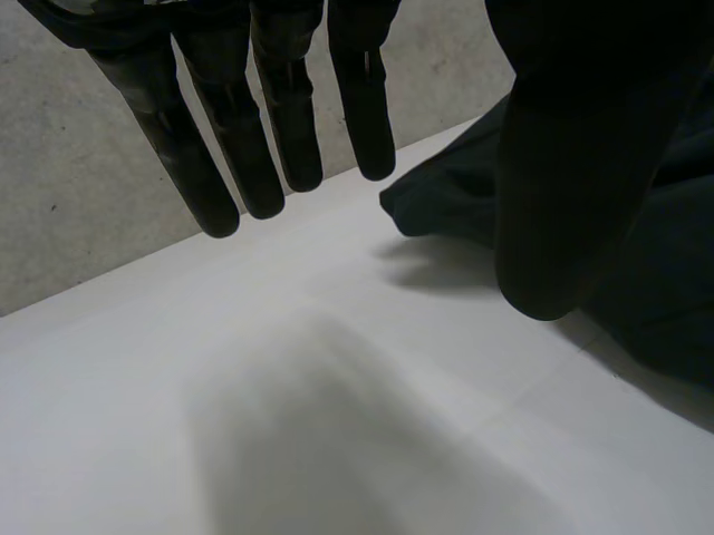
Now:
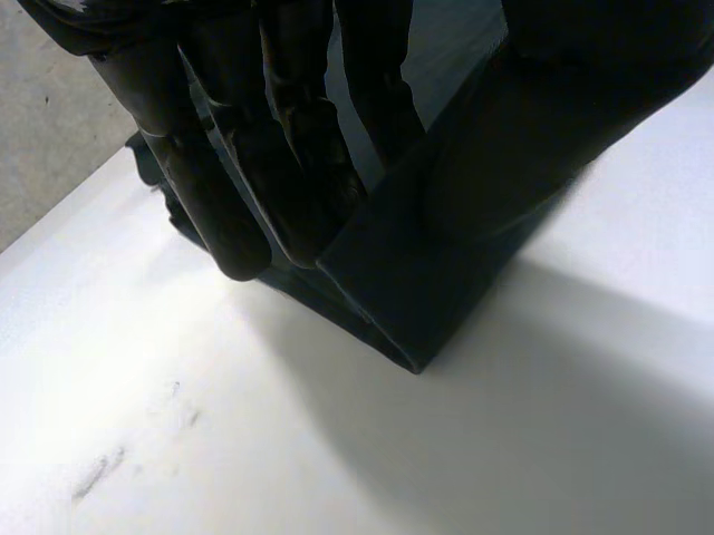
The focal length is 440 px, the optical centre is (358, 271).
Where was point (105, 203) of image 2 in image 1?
[44, 356]
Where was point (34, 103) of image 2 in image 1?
[38, 208]
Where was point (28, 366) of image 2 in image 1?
out of view
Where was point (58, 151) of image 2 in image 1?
[42, 258]
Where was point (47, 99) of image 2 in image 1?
[54, 207]
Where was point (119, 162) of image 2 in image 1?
[97, 292]
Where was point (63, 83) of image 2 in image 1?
[77, 196]
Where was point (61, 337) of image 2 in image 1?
out of view
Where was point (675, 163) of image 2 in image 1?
out of view
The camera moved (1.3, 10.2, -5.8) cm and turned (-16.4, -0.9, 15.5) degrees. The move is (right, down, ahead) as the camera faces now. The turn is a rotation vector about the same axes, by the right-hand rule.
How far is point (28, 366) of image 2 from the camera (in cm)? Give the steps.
Match in image 1: out of view, so can't triangulate
Depth by eye ≈ 26.7 cm
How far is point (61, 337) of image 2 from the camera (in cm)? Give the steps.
Match in image 1: out of view, so can't triangulate
Depth by eye ≈ 26.8 cm
